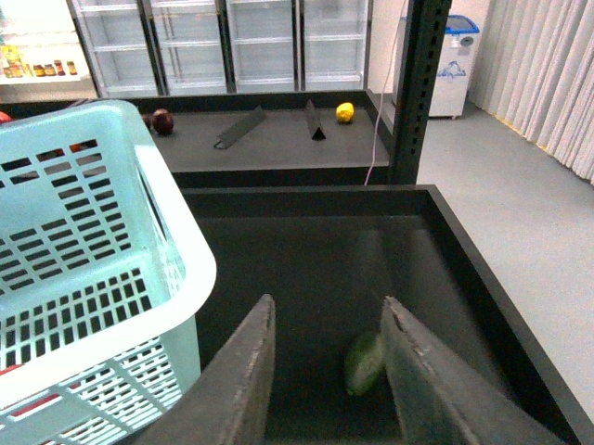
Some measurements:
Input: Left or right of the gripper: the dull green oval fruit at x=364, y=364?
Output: right
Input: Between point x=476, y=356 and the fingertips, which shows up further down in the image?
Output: point x=476, y=356
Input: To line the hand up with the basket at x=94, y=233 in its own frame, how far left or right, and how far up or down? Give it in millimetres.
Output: left by 235 millimetres and down by 141 millimetres
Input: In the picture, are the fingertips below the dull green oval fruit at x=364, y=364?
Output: no
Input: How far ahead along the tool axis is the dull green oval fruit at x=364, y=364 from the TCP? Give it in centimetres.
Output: 25.6 centimetres
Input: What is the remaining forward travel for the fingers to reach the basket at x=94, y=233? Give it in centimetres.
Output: 27.3 centimetres
